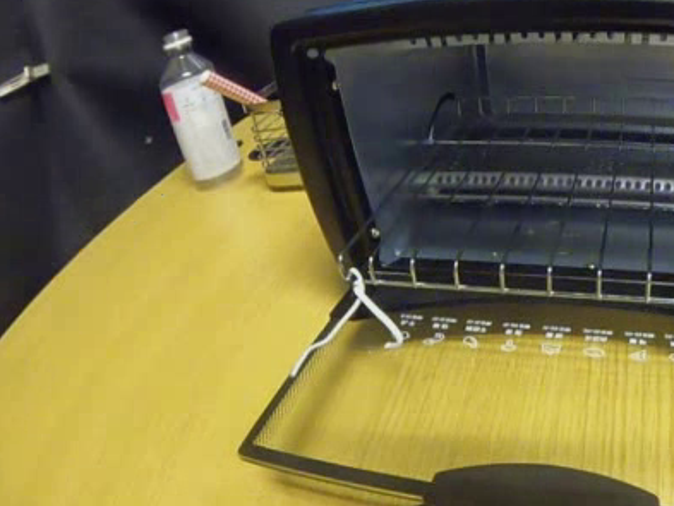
Question: Depth order question: does the spot at pixel 383,463 come after the wooden counter at 162,445 going away from the camera?
Answer: no

Question: Quick one: the spot at pixel 517,26 or the toaster oven at 659,144, which is farther out from the camera?
Answer: the toaster oven at 659,144

Question: Guess how far the spot at pixel 499,19 is from the lens. Measure in centimeters.
Answer: 19.2 cm

Question: Which of the two, the spot at pixel 352,427 or the spot at pixel 402,194, is further from the camera?
Answer: the spot at pixel 402,194

Question: What is the distance between the camera and the spot at pixel 481,373 (centimeters)?
Answer: 27.9 cm

Question: What depth would a depth sensor at the camera report for the spot at pixel 361,194 (centimeters)?
Answer: 30.0 cm

Question: Give the 3D distance separating the spot at pixel 517,26 and the toaster oven at 659,144. Measure in centimeters.
Answer: 21.7 cm

